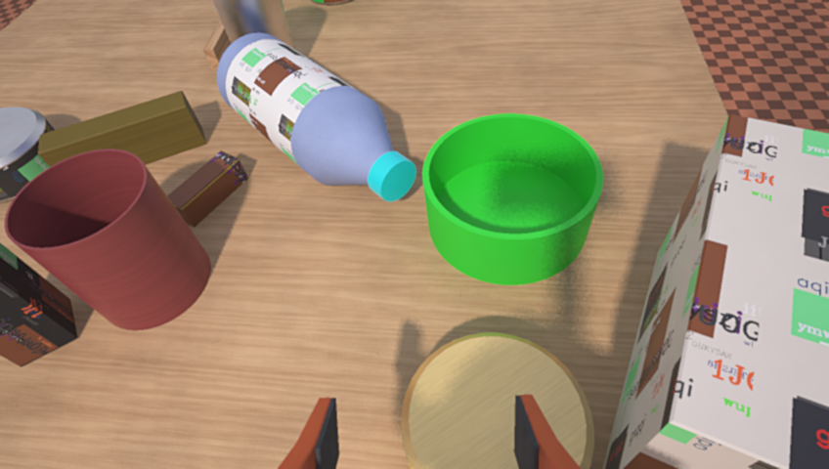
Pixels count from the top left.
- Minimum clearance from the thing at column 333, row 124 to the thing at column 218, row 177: 2.5 cm
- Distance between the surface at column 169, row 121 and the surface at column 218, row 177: 7.4 cm
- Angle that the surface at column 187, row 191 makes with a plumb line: 90 degrees
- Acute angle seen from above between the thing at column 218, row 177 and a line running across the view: 58 degrees
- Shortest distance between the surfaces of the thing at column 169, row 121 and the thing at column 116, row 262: 8.9 cm
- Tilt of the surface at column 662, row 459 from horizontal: 90 degrees
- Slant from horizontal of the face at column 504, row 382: 0 degrees
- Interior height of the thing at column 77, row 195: 7.7 cm
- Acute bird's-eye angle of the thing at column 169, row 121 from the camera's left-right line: 24 degrees
